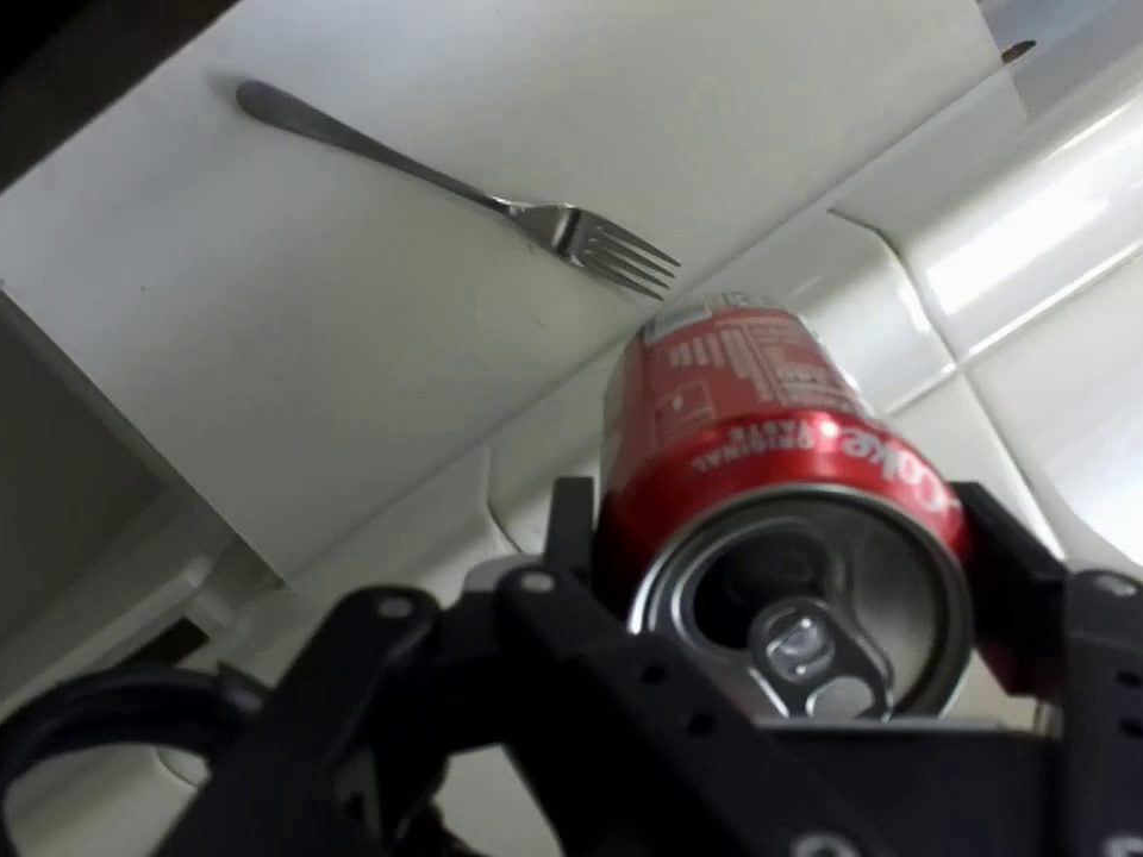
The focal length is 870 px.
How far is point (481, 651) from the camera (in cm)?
11.5
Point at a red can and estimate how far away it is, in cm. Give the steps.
Position in the image: (780, 519)
Opposite edges: (602, 497), (962, 516)
Span in the image = √((962 - 602)² + (516 - 497)²) = 361 px
Physical span ≈ 5.8 cm
Distance from the camera = focal length · physical span / span in the image = 870 · 5.8 / 361 = 14.0 cm
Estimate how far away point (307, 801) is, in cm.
8.2
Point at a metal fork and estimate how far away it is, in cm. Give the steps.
Position in the image: (594, 245)
Opposite edges: (238, 86), (670, 278)
Span in the image = √((670 - 238)² + (278 - 86)²) = 473 px
Physical span ≈ 17.9 cm
Distance from the camera = focal length · physical span / span in the image = 870 · 17.9 / 473 = 32.9 cm
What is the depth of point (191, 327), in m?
0.358
